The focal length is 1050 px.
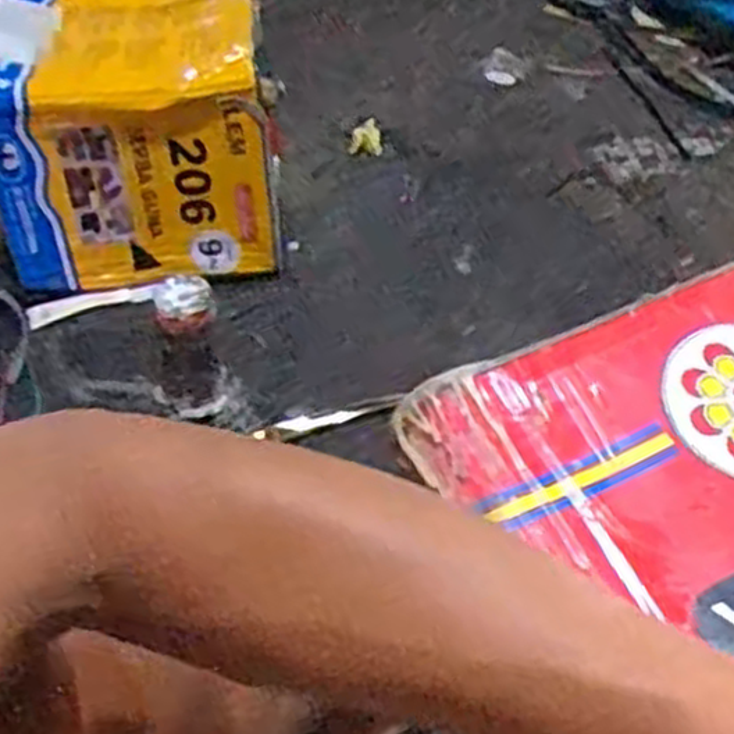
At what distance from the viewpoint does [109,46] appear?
3.000 feet

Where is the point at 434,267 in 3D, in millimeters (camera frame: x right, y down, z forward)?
(70, -102, 1083)

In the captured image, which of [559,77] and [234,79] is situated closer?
[234,79]

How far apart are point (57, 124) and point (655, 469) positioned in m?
0.695

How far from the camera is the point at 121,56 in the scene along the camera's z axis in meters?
0.910

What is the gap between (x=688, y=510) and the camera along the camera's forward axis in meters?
0.368

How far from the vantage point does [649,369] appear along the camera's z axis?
39.3 cm

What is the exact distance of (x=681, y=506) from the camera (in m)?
0.368

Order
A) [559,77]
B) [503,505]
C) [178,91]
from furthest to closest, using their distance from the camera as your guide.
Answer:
[559,77]
[178,91]
[503,505]

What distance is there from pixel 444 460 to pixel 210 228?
673 millimetres

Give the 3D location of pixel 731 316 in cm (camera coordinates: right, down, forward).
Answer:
(14.2, -2.0, 40.8)

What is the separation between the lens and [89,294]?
1.025 m

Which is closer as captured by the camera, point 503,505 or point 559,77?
point 503,505

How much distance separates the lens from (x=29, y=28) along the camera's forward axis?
0.943 m

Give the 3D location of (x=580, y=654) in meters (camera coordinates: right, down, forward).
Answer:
(0.057, 0.077, 0.282)

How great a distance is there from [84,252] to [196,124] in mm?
174

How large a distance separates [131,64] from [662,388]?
659 mm

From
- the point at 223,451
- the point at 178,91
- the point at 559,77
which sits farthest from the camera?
the point at 559,77

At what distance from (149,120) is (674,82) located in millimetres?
679

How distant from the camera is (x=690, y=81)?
1.263 metres

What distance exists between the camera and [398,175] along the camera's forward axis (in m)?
1.138

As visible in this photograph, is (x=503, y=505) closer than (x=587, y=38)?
Yes
